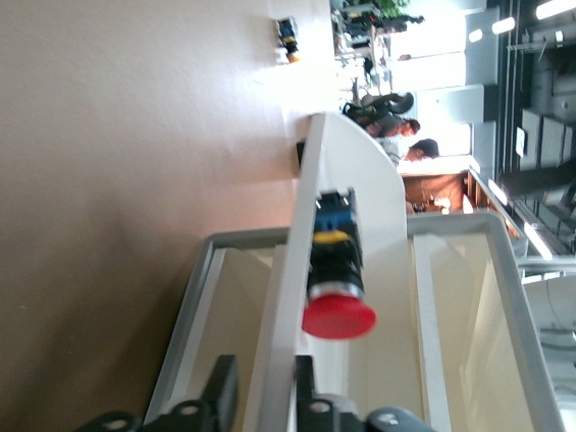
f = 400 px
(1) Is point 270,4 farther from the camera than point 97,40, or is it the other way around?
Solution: Probably point 270,4.
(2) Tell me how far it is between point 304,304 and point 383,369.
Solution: approx 143 mm
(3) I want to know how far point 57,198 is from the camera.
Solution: It's roughly 239 mm from the lens.
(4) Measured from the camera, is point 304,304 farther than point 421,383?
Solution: No
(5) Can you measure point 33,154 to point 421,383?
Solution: About 294 mm.
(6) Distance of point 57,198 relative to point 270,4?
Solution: About 601 mm apart.
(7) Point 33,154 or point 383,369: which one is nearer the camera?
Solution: Closer: point 33,154
